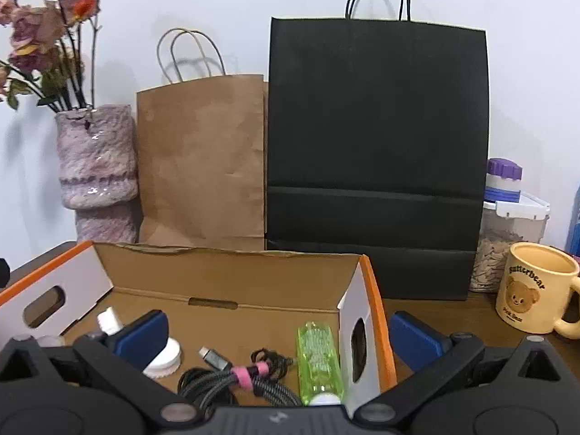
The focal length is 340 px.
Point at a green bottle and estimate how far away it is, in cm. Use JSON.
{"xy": [319, 360], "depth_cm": 24.0}
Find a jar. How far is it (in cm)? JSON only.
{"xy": [506, 233], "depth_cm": 34.6}
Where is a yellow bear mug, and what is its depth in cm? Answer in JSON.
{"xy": [541, 294], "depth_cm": 27.4}
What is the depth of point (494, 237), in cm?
35.5
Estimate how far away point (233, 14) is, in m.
0.423
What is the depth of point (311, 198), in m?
0.378
